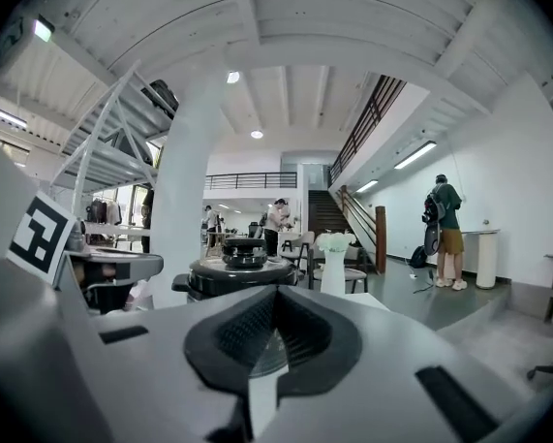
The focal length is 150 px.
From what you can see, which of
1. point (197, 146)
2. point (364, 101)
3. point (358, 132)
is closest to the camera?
point (197, 146)

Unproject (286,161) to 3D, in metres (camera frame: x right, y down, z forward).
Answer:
(0.435, -2.725, 6.309)

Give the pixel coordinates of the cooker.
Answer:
(241, 271)

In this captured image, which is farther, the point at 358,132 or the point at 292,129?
the point at 292,129

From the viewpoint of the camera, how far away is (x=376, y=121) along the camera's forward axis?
229.7 cm

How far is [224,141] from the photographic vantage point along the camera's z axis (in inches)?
255.17

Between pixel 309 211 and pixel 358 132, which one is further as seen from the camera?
pixel 358 132

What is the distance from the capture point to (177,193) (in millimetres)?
729

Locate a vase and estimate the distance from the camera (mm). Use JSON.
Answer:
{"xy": [334, 264], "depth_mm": 504}

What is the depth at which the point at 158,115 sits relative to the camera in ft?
2.472

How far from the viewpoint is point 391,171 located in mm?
3331

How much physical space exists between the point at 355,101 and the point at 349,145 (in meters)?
2.368

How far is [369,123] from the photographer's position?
8.543ft

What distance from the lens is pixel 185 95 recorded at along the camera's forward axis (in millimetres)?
800

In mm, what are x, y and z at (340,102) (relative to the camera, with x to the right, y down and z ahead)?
(2478, -4614, 4407)

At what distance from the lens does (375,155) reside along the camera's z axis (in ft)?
8.193

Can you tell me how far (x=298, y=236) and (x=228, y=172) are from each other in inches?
205.48

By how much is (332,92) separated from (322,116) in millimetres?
1306

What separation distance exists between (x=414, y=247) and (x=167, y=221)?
4.293 metres
